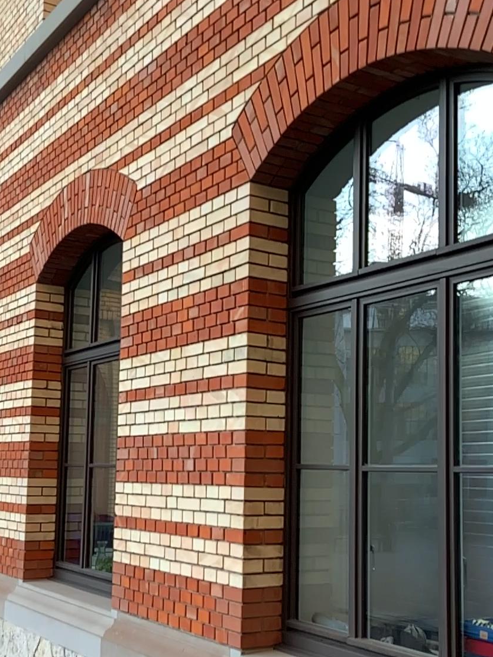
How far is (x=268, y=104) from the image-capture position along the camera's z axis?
15.5 ft

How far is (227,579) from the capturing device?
4.70 m

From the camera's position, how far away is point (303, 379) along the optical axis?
4.92 m

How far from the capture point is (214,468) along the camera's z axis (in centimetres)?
485

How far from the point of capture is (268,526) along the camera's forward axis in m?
4.64

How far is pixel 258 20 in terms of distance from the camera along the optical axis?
488cm

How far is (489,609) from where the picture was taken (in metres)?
3.75

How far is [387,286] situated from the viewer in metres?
4.24

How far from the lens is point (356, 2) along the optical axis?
4.19 metres
